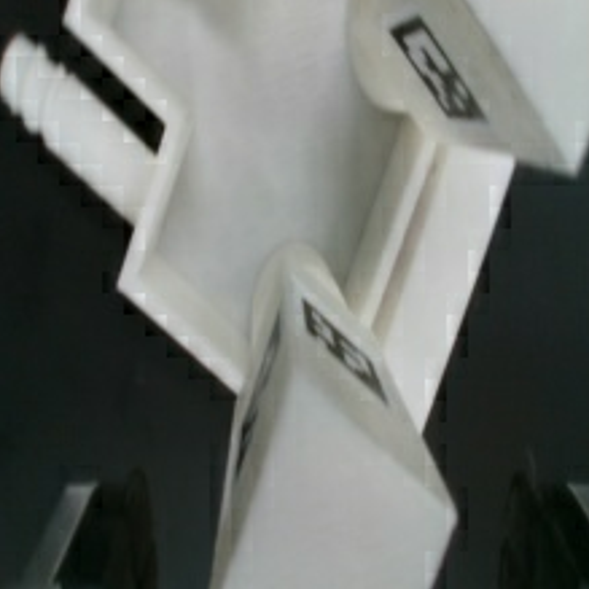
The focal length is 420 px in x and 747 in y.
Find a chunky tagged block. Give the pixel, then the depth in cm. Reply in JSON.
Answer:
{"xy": [332, 396], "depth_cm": 7.0}

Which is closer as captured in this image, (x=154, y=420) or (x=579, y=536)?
(x=579, y=536)

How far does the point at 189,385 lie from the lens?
16.2 cm

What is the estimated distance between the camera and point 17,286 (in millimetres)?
150

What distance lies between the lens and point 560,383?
179 millimetres

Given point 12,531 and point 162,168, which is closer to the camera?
point 162,168

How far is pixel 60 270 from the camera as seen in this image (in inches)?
5.96

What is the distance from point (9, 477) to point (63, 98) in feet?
0.278

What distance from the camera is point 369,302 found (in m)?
0.140

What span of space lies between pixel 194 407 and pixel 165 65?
71 millimetres

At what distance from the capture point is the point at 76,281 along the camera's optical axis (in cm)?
15.3

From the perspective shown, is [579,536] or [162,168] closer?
[579,536]

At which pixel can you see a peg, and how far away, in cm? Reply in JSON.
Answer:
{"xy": [63, 100], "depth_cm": 13.0}

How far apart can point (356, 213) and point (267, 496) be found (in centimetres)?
10.1

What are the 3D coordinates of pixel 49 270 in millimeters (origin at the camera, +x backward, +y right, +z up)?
(-151, -86, 5)

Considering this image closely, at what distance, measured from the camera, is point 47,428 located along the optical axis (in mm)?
158

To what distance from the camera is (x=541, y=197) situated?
16.7 centimetres

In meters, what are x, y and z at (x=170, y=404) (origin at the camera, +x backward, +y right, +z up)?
(-0.162, -0.047, -0.023)

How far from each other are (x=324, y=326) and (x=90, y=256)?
96 mm
